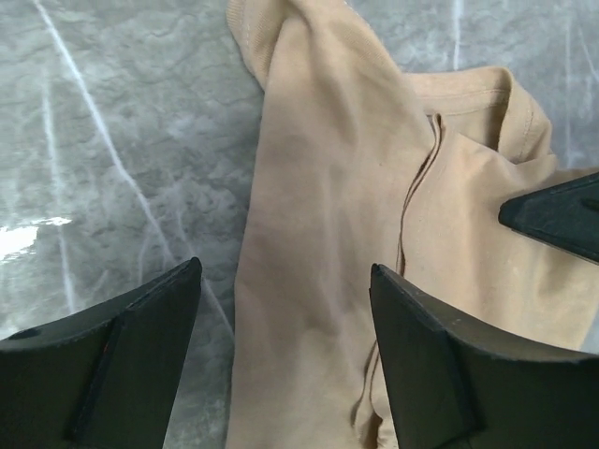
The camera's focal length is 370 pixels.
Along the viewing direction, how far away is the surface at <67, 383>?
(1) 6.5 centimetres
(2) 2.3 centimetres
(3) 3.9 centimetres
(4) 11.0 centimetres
1
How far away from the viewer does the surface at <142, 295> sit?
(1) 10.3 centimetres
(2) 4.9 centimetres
1
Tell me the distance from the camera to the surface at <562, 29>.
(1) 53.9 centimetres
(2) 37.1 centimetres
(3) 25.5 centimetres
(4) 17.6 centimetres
3
